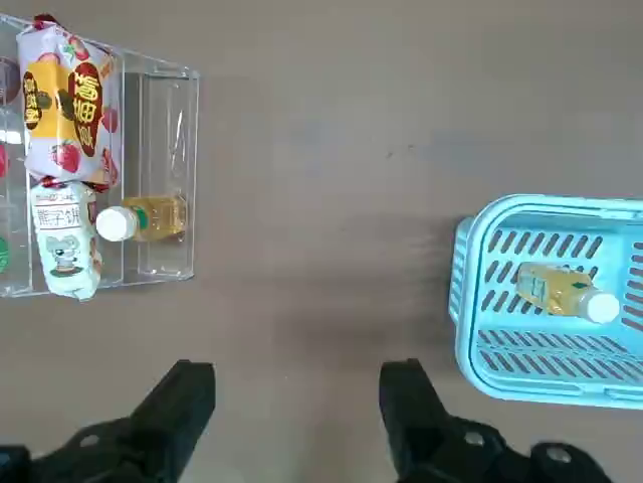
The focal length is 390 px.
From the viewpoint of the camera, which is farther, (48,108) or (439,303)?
(439,303)

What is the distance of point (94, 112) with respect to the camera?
0.471 m

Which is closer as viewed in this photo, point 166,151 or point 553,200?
point 553,200

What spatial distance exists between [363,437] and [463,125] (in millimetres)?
526

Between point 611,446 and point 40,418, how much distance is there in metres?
0.963

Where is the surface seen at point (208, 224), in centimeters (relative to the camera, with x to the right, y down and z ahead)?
(-18.3, -3.3, 61.2)

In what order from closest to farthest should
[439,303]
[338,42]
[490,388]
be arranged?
[490,388] → [338,42] → [439,303]

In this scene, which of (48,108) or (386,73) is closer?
(48,108)

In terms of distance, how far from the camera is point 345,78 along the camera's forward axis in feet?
1.893

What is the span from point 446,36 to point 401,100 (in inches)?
4.33

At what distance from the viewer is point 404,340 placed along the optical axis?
626 millimetres

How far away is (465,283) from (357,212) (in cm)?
22.0

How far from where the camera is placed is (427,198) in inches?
23.47

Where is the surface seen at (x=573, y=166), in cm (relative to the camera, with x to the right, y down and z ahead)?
(37.6, -12.0, 58.3)

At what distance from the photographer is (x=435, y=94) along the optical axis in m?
0.576

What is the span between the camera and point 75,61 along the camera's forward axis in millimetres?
436

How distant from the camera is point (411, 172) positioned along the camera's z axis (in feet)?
1.942

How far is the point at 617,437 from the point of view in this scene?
636 mm

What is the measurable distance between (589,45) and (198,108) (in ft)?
1.912

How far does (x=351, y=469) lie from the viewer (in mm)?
657

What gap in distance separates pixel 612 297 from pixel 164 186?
0.625 meters

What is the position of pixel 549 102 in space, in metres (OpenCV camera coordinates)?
(0.333, -0.213, 0.572)

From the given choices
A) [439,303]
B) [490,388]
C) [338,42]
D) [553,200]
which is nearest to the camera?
[553,200]
